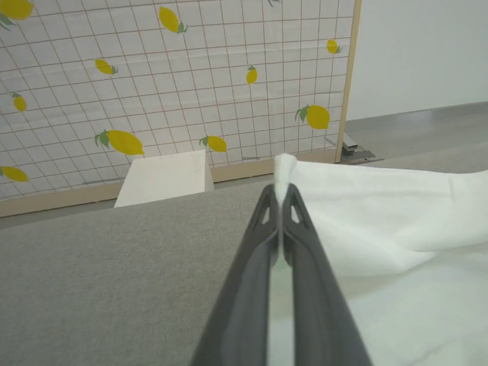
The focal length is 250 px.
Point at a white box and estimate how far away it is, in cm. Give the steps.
Position in the image: (163, 176)
Edges: (123, 184), (209, 168)
Apparent span = √((209 - 123)² + (184 - 168)²) = 87 px
Physical span ≈ 23.9 cm
Depth = focal length · physical span / apparent span = 250 · 23.9 / 87 = 68.7 cm
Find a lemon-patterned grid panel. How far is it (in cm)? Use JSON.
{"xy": [150, 77], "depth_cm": 64.3}
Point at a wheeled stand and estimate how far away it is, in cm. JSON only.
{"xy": [456, 51], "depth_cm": 97.3}
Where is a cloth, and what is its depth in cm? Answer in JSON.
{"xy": [404, 213], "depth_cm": 19.2}
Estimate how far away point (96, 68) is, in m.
0.604
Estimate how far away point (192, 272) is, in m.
0.221
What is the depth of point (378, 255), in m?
0.175
